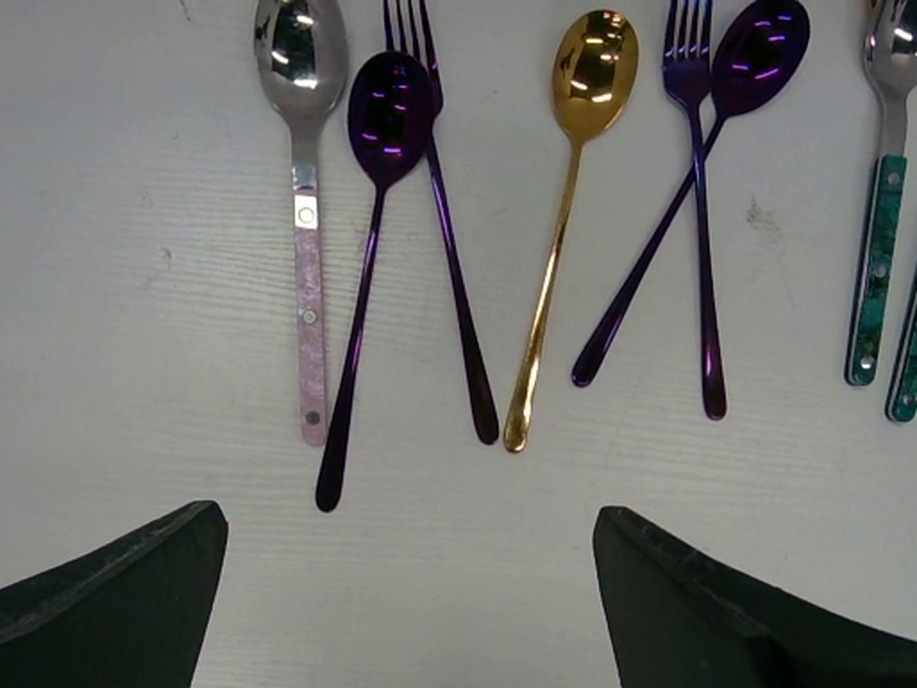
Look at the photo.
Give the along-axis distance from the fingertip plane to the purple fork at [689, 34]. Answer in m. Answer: about 0.281 metres
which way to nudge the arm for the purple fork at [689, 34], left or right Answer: right
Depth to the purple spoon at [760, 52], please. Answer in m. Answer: about 0.322 metres
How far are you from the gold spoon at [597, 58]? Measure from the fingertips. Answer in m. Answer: about 0.263 metres
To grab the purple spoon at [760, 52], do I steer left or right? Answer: right
